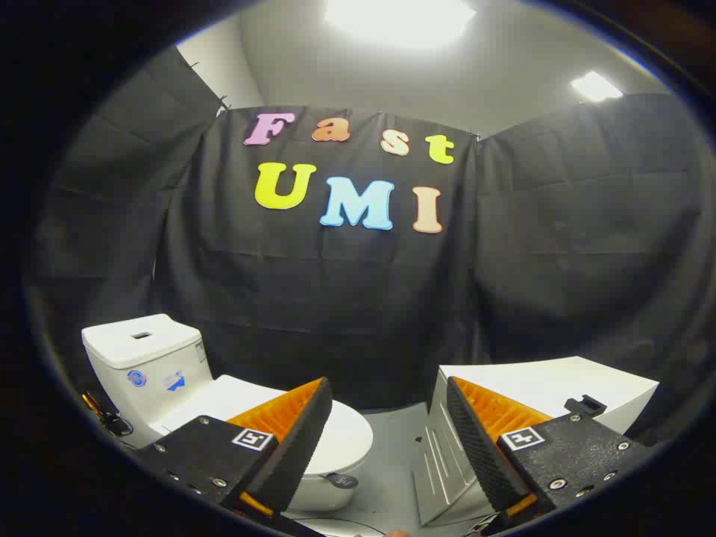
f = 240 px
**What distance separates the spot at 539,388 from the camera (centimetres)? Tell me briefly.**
The estimated depth of the spot at 539,388 from the camera is 34 centimetres.

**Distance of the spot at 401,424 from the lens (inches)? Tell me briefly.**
The depth of the spot at 401,424 is 41 inches.

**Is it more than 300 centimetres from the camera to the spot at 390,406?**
no

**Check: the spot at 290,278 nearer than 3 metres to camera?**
yes

